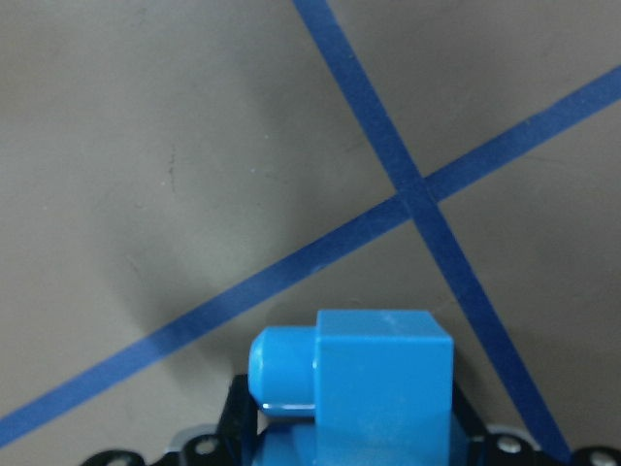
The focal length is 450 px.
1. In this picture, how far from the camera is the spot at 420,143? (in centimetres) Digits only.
15.5
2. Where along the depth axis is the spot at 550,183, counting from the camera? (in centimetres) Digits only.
15.5
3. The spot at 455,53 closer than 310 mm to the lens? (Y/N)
Y
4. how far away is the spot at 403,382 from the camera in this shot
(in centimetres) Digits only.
12.0
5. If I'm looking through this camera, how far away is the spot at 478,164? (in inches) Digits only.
6.1
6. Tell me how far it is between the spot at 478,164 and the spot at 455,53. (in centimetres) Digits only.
3.8
